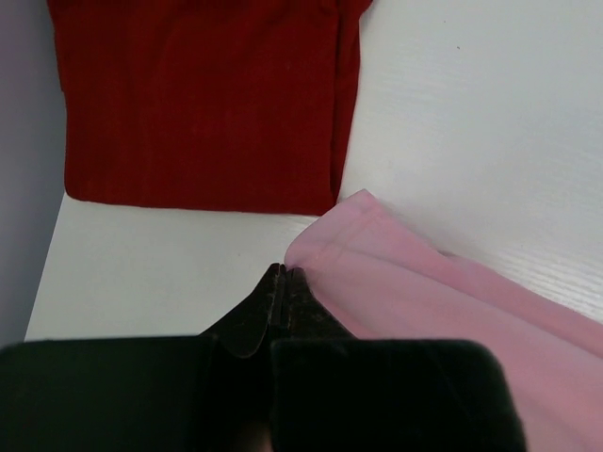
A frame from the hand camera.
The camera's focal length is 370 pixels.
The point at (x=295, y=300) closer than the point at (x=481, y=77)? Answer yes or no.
yes
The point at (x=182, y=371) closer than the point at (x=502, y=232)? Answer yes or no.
yes
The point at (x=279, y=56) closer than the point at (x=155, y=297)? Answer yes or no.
yes
